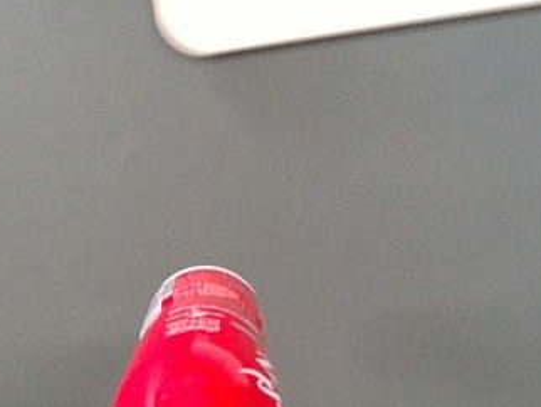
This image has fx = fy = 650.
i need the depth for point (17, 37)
Roughly 48.4 centimetres
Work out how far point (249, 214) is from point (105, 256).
Roughly 11.7 centimetres
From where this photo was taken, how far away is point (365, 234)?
Roughly 50.5 centimetres
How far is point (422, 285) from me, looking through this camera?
Roughly 50.9 centimetres
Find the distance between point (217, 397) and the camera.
Roughly 15.7 centimetres
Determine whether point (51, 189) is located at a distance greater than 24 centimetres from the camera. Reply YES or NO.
YES
